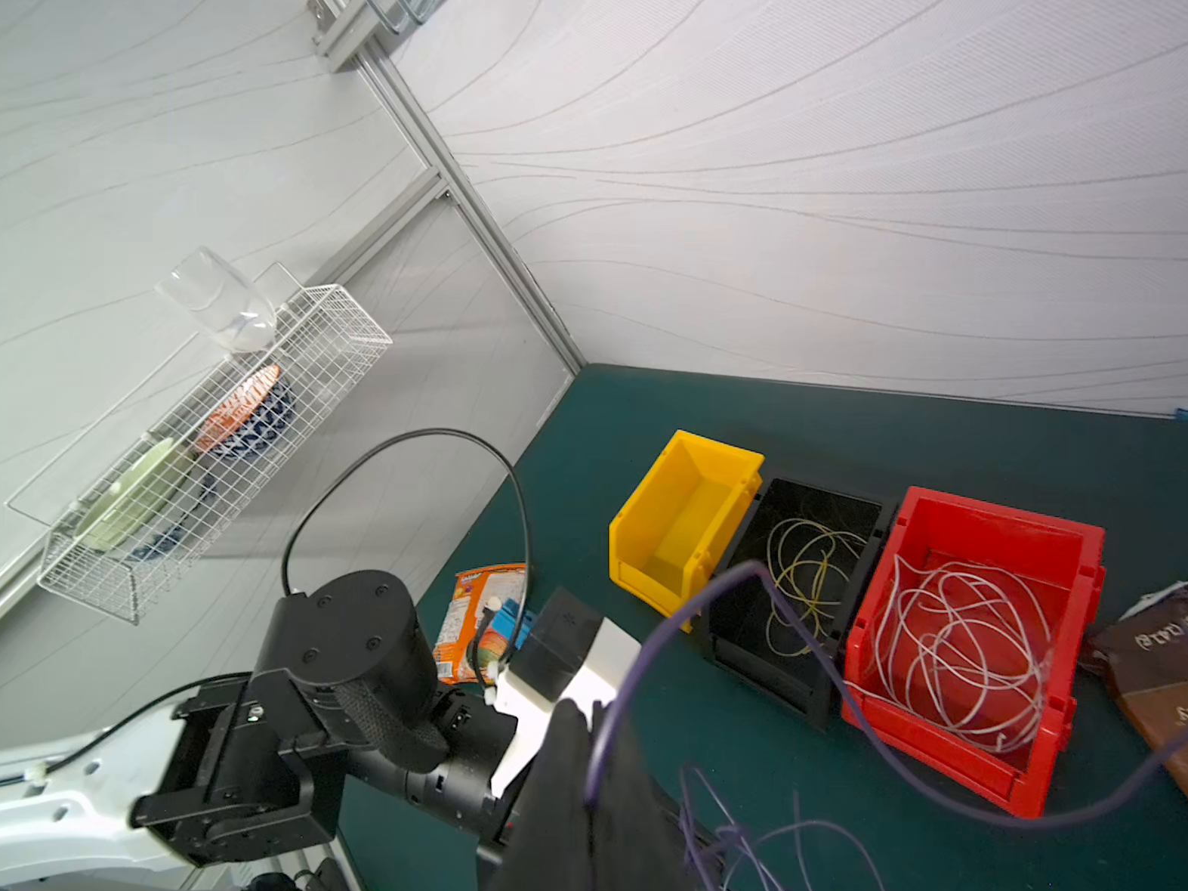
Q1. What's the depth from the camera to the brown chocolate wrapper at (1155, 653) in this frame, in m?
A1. Roughly 0.347 metres from the viewpoint.

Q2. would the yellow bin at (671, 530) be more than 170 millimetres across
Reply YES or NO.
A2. NO

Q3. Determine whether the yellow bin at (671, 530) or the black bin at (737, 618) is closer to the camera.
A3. Should be the black bin.

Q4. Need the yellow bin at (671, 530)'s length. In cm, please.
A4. Approximately 18.5 centimetres.

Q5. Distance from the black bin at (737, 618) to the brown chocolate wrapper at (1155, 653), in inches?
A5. Approximately 11.3 inches.

